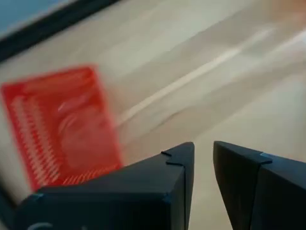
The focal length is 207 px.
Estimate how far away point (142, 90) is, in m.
0.320
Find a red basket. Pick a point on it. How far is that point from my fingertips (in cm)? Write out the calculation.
Where the fingertips would meet: at (201, 154), depth ≈ 11.0 cm
Red basket: at (62, 128), depth ≈ 29.6 cm
Forward = object depth − fingertip depth = 29.6 − 11.0 = 18.6 cm
Right of the fingertips ≈ -18.2 cm
Down from the fingertips ≈ -0.5 cm
Total distance = √(forward² + right² + down²) = √(18.6² + (-18.2)² + (-0.5)²) = 26.0 cm
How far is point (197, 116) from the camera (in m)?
0.338
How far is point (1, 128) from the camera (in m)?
0.284
